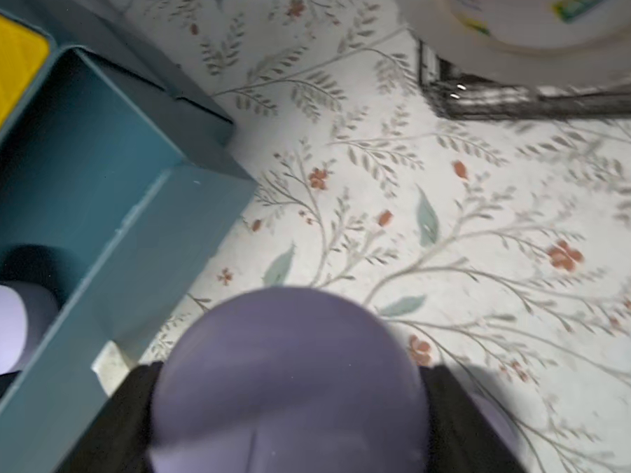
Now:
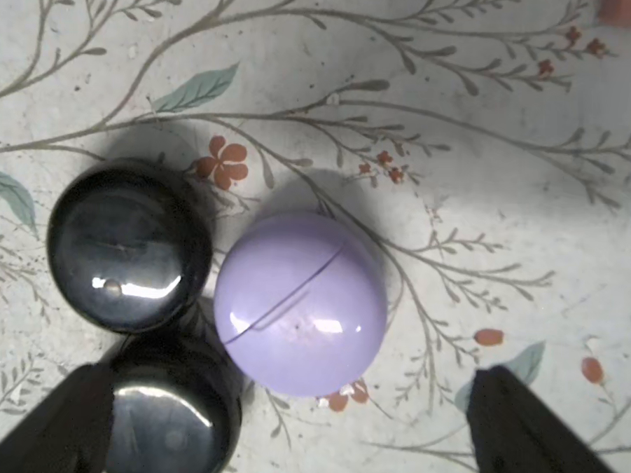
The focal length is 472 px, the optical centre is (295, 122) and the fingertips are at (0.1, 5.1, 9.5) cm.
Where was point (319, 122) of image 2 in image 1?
[474, 335]
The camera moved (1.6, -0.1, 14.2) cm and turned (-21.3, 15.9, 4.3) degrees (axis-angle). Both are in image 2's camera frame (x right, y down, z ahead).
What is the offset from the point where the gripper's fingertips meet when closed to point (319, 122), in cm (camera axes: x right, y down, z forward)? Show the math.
In image 1: (474, 335)
Lens distortion: small, but non-square pixels can throw off triangulation
Depth ≈ 14.0 cm
Right of the camera = (x - centre x) * depth / focal length = (319 - 295) * 14.0 / 472 = 0.7 cm
Down from the camera = (y - centre y) * depth / focal length = (122 - 122) * 14.0 / 472 = 0.0 cm
From the fingertips = (right, down, depth) - fingertips = (0.7, 0.0, 14.0) - (0.1, 5.1, 9.5) = (0.6, -5.1, 4.5) cm
Is that point where the fingertips would close? no
